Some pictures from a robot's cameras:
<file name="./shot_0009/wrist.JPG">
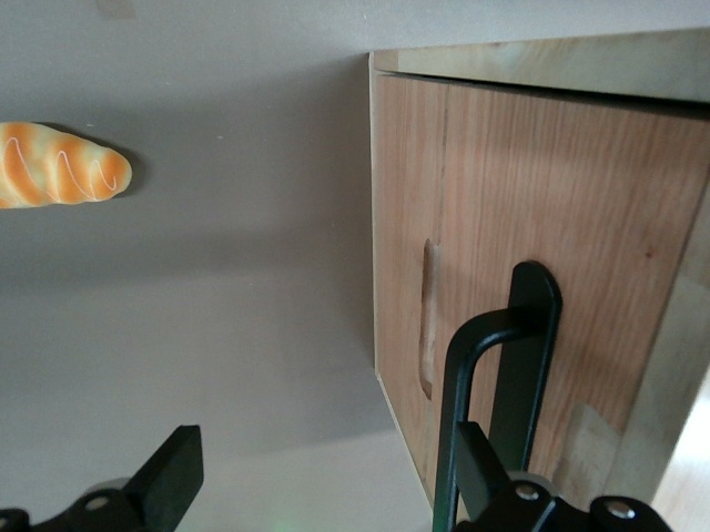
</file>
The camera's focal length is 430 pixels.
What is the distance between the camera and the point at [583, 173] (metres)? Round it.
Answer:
0.13 m
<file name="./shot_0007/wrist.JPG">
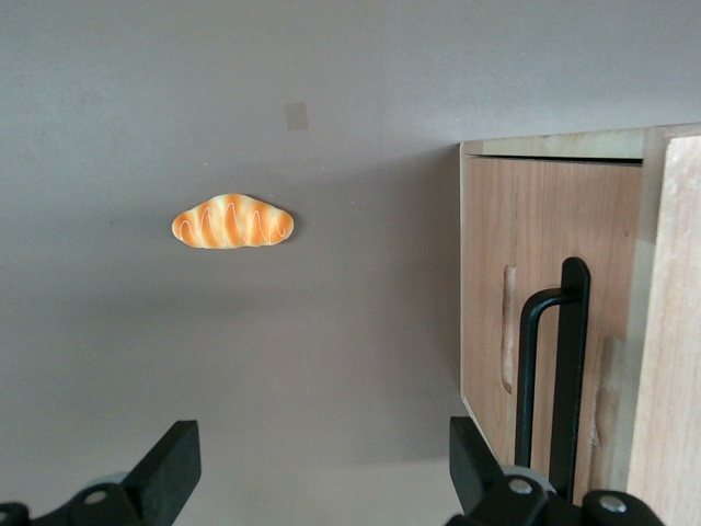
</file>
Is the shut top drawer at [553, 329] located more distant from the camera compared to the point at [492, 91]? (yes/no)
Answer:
no
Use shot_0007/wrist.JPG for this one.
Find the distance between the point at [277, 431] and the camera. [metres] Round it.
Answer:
0.59 m
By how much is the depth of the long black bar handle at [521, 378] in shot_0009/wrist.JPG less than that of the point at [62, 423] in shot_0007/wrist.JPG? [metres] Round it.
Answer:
0.40 m
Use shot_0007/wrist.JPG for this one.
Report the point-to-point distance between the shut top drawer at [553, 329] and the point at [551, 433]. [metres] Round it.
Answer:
0.08 m
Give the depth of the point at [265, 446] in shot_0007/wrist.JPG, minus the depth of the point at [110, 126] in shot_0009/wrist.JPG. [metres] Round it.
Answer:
0.26 m
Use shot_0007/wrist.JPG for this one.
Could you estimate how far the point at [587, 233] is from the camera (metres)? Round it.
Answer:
0.25 m
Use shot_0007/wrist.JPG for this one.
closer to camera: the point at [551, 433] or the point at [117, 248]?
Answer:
the point at [551, 433]
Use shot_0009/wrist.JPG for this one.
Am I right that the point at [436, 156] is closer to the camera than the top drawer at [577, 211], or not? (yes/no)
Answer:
no
